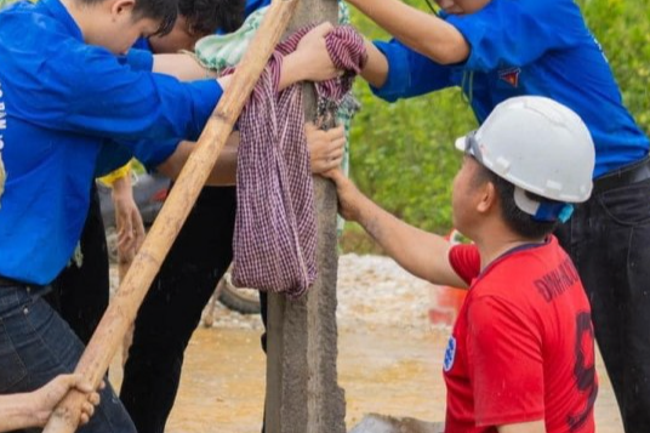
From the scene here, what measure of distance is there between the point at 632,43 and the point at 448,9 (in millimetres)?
8722

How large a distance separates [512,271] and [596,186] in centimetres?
118

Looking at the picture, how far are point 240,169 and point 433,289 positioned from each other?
663cm

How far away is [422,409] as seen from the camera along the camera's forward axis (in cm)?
812

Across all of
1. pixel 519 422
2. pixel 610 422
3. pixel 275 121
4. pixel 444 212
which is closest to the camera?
pixel 519 422

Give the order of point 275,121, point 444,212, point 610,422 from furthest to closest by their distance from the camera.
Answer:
point 444,212, point 610,422, point 275,121

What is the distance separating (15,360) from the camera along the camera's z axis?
3975 mm

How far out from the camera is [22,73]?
388cm

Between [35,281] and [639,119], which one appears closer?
[35,281]

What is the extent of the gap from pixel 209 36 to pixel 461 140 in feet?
3.27

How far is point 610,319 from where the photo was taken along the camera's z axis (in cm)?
474

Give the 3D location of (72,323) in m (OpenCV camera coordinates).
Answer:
(-0.78, 0.33, 4.99)

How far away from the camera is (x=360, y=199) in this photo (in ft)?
14.2

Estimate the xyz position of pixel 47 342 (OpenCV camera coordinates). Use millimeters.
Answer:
(-683, 311, 3998)

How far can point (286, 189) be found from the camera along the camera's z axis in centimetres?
410

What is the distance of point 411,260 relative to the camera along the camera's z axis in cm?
419

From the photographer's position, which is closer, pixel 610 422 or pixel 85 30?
pixel 85 30

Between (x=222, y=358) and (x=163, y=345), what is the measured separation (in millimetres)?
4193

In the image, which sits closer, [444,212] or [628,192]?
[628,192]

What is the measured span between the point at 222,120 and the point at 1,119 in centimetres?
53

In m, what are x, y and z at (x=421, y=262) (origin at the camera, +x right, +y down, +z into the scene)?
(0.24, 0.12, 4.17)

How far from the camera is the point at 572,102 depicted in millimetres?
4567

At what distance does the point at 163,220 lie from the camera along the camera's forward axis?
3.76 m
